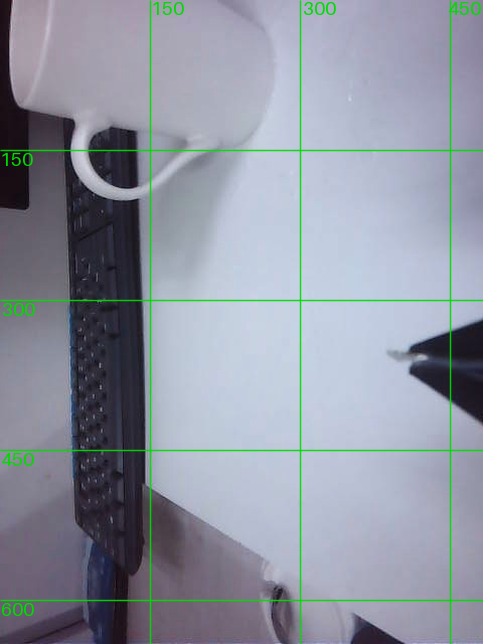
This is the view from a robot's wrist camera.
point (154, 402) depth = 0.380 metres
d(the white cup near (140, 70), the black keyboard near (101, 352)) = 0.251 metres
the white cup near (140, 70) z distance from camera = 0.217 metres
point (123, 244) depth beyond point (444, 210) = 0.201 metres
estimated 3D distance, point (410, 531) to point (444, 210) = 0.133 metres
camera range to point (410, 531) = 0.194 metres
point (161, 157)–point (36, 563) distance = 0.514 metres
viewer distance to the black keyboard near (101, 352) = 0.404 metres
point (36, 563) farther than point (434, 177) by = 0.382 metres
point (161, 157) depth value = 0.369 metres
